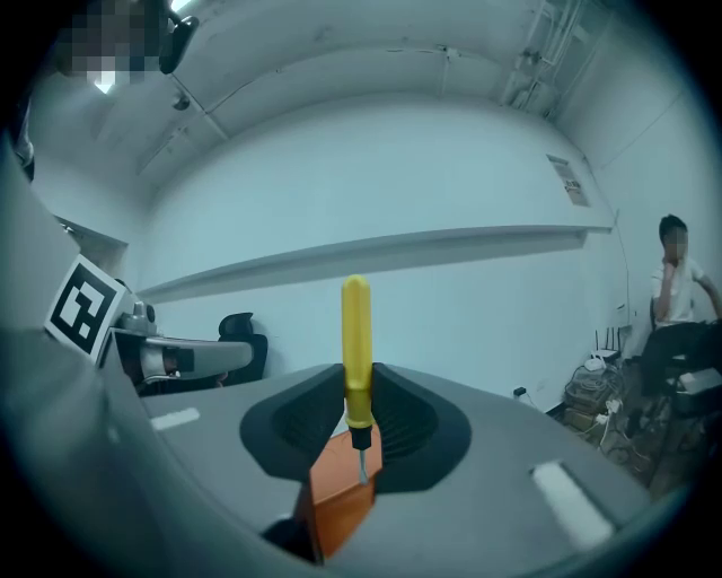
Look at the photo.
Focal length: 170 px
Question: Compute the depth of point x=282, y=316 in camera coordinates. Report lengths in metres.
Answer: Along the camera's viewing axis, point x=282, y=316 is 1.005 metres out.

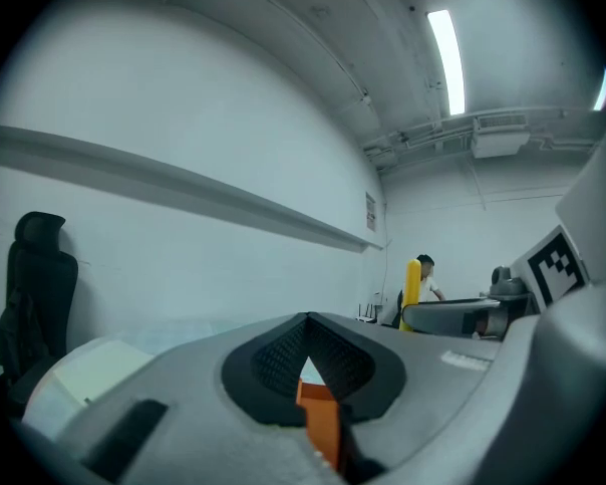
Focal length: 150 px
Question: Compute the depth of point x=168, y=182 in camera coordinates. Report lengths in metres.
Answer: Along the camera's viewing axis, point x=168, y=182 is 0.587 metres out.

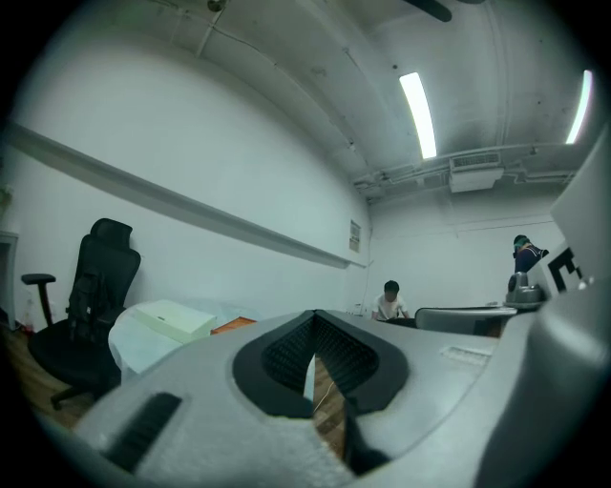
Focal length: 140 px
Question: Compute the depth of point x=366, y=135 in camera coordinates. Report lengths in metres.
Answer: Along the camera's viewing axis, point x=366, y=135 is 1.797 metres out.

